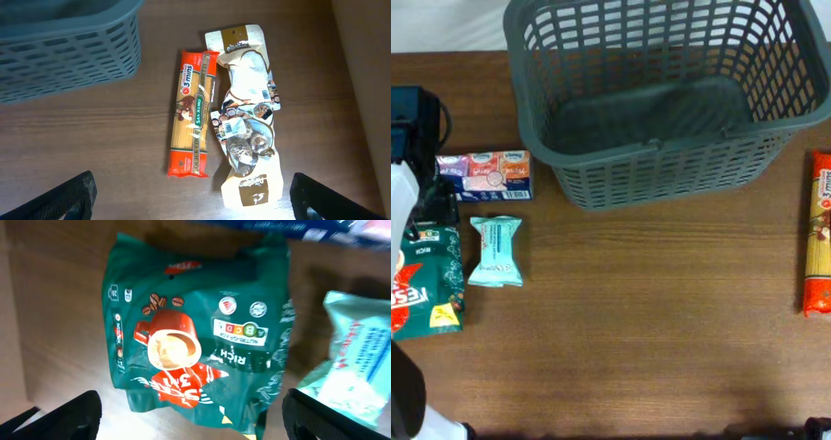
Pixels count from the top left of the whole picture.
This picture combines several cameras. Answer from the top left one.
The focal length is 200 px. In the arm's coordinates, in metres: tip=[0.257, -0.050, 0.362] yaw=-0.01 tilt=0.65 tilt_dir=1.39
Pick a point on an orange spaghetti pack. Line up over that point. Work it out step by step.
Orange spaghetti pack: pixel (195, 113)
Where the gripper would land: (174, 158)
Gap right in the image ≈ 0.044 m
Gap up in the image ≈ 0.098 m
Image right, in the arm's axes = (cos(yaw), sin(yaw)) = (cos(-0.01), sin(-0.01)) = (1.000, -0.010)
Image up, in the arm's axes = (-sin(yaw), cos(yaw)) = (0.010, 1.000)
Move = gap right × image right + gap up × image up = 0.044 × (1.000, -0.010) + 0.098 × (0.010, 1.000) = (0.045, 0.098) m
Goal = tip + move = (0.257, -0.050) + (0.045, 0.098) = (0.302, 0.048) m
Length of the move = √(0.045² + 0.098²) = 0.108 m
Lined up before moving (within 0.02 m)? 0.108 ≥ 0.02, so no
